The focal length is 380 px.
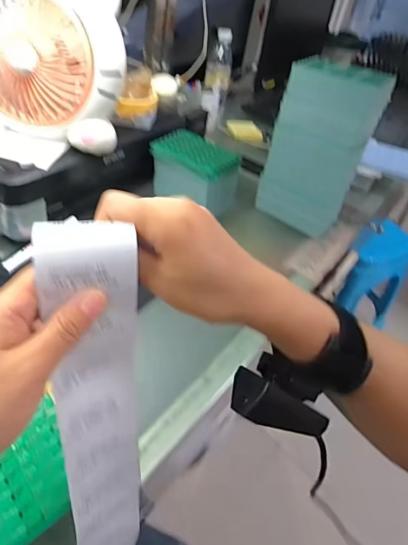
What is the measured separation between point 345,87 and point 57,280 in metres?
0.529

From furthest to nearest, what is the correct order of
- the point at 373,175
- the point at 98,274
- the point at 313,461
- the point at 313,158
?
the point at 313,461
the point at 373,175
the point at 313,158
the point at 98,274

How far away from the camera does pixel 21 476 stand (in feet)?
1.009

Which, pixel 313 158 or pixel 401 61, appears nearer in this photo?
pixel 313 158

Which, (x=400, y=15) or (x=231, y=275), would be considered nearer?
(x=231, y=275)

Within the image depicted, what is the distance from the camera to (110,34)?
0.452 meters

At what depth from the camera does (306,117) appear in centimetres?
60.0

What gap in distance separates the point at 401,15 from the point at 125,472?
2000 millimetres

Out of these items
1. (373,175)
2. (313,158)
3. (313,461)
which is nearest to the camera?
(313,158)

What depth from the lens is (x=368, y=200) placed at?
86.2cm

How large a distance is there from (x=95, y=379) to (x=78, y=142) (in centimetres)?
39.6

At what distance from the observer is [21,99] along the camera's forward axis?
0.509 m

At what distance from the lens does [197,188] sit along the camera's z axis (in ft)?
2.111

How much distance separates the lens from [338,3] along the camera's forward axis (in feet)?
5.070

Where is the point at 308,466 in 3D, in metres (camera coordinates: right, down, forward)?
(0.284, 0.530, 1.220)

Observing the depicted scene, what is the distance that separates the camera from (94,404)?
0.882 feet

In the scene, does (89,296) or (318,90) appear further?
(318,90)

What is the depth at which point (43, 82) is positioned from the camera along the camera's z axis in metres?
0.489

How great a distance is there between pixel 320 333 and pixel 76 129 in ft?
1.453

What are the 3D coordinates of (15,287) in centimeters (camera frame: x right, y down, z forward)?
(-10.3, 0.7, 20.2)

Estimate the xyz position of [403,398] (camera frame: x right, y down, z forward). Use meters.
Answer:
(0.139, 0.085, 0.305)

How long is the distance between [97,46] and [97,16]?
1.42 inches

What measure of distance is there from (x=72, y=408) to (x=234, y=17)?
5.830ft
